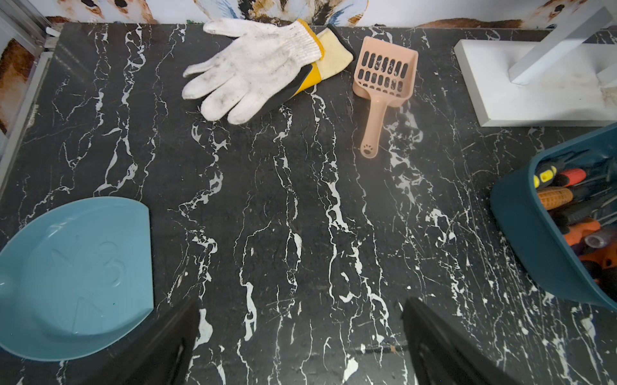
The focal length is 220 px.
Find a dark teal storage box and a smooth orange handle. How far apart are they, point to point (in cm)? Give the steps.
Dark teal storage box: at (553, 266), depth ≈ 22.6 cm
Smooth orange handle: at (369, 146), depth ≈ 28.8 cm
Offset across the image ≈ 21.7 cm
Depth offset = 28.8 − 22.6 = 6.2 cm
Total distance = √(offset across the image² + depth offset²) = √(21.7² + 6.2²) = 22.6 cm
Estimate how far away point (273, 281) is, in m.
0.243
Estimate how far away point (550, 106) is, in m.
0.331
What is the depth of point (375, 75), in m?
0.335
